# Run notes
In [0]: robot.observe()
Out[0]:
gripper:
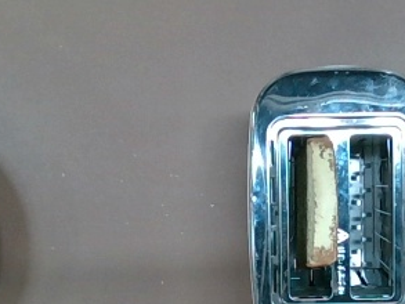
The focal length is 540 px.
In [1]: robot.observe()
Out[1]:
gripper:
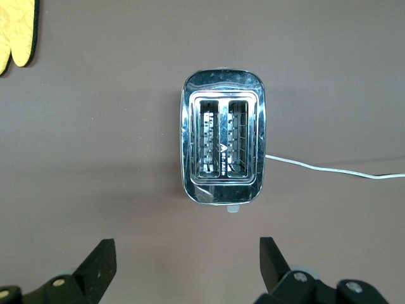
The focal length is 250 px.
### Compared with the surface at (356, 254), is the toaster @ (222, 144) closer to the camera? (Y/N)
Y

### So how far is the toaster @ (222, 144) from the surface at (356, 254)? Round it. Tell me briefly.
~52 centimeters

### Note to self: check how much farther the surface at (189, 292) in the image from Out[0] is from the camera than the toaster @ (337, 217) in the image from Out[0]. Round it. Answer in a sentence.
Depth difference is 22 centimeters.

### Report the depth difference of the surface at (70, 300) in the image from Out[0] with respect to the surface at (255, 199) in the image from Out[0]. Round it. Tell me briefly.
By about 21 centimeters.

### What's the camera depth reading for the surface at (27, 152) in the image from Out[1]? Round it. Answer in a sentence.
The surface at (27, 152) in the image from Out[1] sits about 62 centimeters away.

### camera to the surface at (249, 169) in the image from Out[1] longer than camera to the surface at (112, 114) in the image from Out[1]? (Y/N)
N

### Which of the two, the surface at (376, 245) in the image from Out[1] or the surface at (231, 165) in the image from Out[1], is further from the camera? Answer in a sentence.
The surface at (376, 245) in the image from Out[1] is farther.

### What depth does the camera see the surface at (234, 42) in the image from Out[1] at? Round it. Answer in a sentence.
It's about 59 centimeters away.

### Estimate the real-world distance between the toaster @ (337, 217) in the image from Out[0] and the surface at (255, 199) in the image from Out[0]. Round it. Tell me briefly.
~7 centimeters

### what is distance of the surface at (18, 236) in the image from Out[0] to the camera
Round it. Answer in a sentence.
That's 68 centimeters.

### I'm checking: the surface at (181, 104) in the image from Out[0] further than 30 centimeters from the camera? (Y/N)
Y

